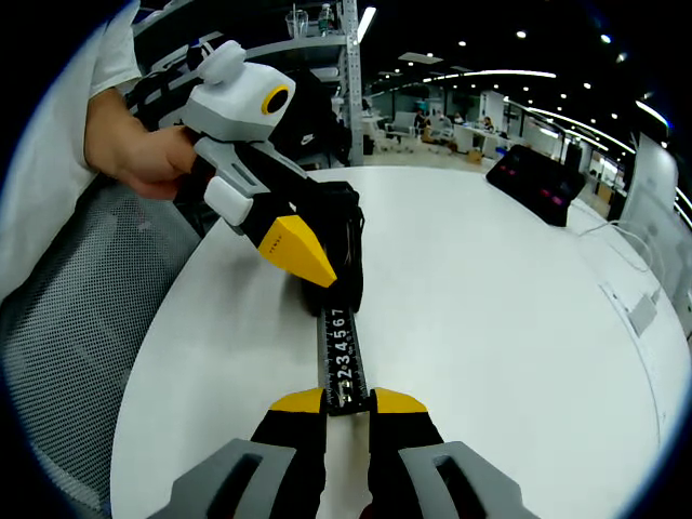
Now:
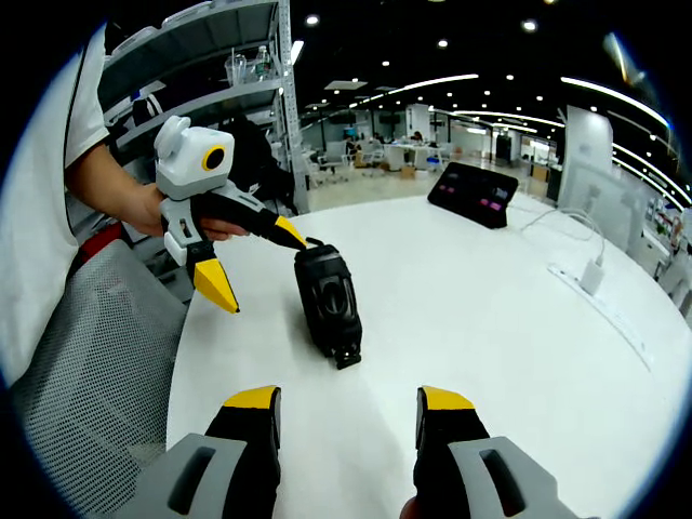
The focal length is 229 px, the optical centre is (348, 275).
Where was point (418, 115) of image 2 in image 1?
[493, 103]
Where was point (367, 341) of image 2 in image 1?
[372, 305]
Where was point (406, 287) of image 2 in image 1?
[437, 258]
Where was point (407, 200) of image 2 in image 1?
[464, 174]
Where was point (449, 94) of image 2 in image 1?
[525, 88]
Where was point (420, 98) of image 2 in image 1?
[495, 86]
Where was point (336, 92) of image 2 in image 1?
[410, 64]
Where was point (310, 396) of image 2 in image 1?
[282, 354]
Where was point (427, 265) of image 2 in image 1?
[469, 241]
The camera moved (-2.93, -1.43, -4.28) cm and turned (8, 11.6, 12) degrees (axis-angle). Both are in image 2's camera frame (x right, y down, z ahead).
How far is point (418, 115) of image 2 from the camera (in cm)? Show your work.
Same point in image 1: (493, 103)
Lens distortion: too large to triangulate
Depth ≈ 435.8 cm
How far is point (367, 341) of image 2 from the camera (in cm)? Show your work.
Same point in image 1: (372, 305)
Lens distortion: small
Corrected for the turn = (372, 305) rotated by (-8, -11.6, -12) degrees = (335, 337)
Parallax in x = 335 − 367 = -32 px
Pixels from centre = 335 − 348 = -13 px
Depth = (focal length × move right − pixels from centre × move ahead) / parallax = (229 × (-2.93) − (-13) × (-4.28)) / (-32) = (-670.97 − 55.64) / (-32) = -726.61 / (-32) = 22.7 cm
